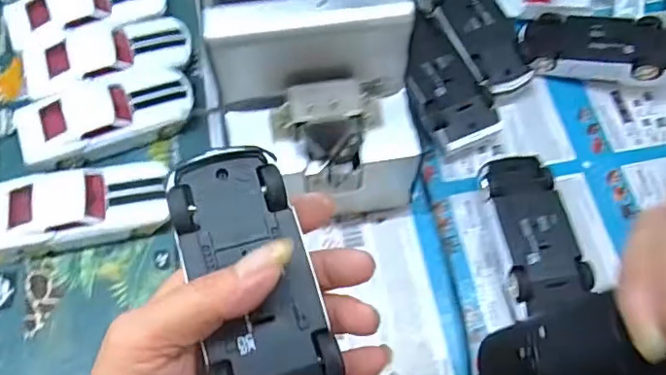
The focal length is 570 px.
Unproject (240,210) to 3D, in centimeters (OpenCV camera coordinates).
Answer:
(-3.9, 1.0, 24.5)

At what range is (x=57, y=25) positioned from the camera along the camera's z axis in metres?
0.478

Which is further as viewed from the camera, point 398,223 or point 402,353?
point 398,223

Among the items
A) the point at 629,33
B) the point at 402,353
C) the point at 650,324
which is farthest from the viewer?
the point at 629,33

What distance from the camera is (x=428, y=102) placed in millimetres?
443

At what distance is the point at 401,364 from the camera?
384mm

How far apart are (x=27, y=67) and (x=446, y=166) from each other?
13.45 inches

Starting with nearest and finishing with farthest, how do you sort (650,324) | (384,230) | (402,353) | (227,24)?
1. (650,324)
2. (227,24)
3. (402,353)
4. (384,230)

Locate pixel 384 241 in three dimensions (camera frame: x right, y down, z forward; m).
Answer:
(0.039, 0.040, 0.423)

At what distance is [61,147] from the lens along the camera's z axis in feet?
1.406

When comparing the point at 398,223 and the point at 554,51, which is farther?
the point at 554,51

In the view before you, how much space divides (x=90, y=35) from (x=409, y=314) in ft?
1.107

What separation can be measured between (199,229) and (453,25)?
12.50 inches

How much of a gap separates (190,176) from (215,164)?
0.47 inches

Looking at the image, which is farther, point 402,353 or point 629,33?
point 629,33

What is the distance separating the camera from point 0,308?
0.402 m

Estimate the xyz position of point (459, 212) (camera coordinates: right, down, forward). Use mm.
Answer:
(97, 19, 436)

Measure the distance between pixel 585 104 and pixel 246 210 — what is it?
0.350m

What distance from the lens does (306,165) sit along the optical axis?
1.199ft

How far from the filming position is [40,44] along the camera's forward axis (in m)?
0.469

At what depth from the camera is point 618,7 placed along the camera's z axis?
508 mm

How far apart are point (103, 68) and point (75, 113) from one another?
0.048 m

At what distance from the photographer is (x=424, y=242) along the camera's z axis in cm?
42.3
